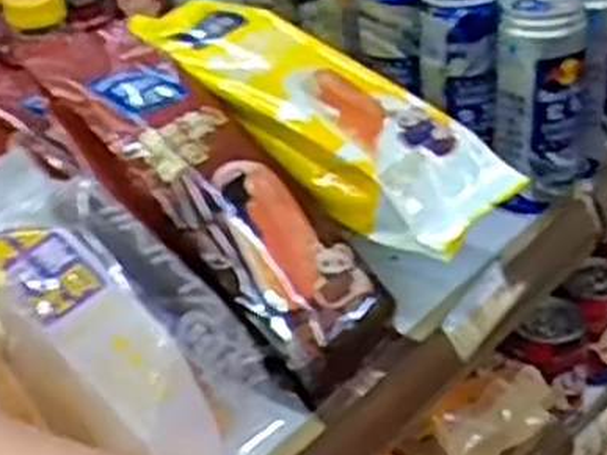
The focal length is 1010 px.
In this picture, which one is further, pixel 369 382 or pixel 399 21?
pixel 399 21

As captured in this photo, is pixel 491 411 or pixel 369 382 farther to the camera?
pixel 491 411

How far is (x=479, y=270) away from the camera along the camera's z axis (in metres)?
0.572

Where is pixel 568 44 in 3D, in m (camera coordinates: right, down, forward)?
(0.149, -0.103, 0.574)

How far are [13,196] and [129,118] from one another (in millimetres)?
74

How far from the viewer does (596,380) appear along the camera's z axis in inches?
33.27

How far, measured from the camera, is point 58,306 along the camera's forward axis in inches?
17.27

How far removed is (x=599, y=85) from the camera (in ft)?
2.053

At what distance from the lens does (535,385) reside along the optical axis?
73.9 cm

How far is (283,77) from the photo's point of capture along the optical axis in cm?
58.2

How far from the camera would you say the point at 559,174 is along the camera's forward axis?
2.041ft

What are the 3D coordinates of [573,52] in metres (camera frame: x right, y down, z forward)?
(0.152, -0.099, 0.577)

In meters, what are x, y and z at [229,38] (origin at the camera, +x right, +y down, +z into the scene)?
(-0.044, -0.113, 0.609)

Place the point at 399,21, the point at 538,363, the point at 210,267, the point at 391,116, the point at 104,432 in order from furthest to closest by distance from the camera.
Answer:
the point at 538,363, the point at 399,21, the point at 391,116, the point at 210,267, the point at 104,432

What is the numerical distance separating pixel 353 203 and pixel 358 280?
4.3 cm

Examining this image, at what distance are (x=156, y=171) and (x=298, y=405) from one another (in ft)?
0.460

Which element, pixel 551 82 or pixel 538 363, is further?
pixel 538 363

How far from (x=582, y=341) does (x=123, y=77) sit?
1.442ft

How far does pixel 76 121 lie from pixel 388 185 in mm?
167

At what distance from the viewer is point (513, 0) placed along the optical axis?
22.96 inches

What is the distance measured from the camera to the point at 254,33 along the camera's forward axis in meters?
0.604

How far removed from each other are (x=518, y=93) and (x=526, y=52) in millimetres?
25

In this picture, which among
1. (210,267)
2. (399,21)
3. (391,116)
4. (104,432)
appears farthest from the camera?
(399,21)
